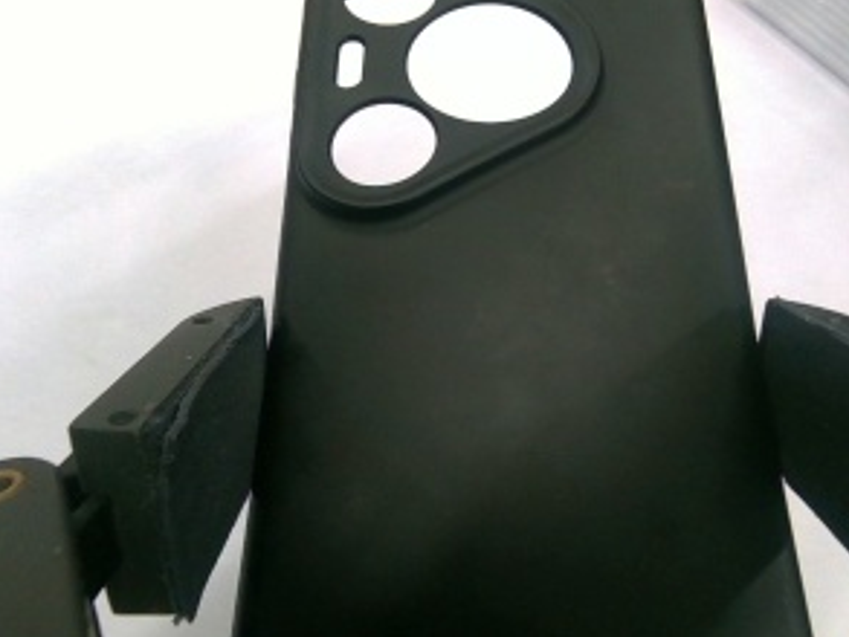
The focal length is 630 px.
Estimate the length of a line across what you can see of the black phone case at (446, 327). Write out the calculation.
Actual size ≈ 6.7 cm
Endpoints: (273, 327), (751, 327)
Apparent size = 751 − 273 = 478 px
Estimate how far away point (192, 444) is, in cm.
6.8
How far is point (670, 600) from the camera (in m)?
0.074
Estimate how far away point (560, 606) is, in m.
0.074
